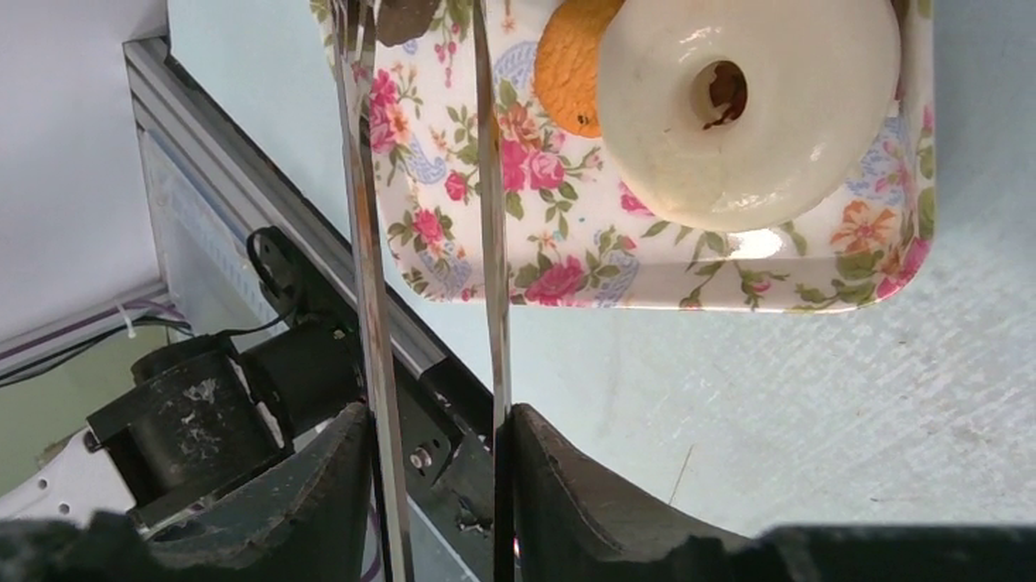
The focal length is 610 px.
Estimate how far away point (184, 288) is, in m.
0.634
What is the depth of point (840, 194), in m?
0.158
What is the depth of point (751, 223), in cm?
14.9
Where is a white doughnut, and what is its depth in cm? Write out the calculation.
Pixel: (730, 177)
Opposite edges: (599, 115), (885, 115)
Size in the image = 885 − 599 = 286 px
Real size ≈ 6.4 cm
Distance = focal length × real size ÷ size in the image = 610 × 6.4 ÷ 286 = 13.7 cm
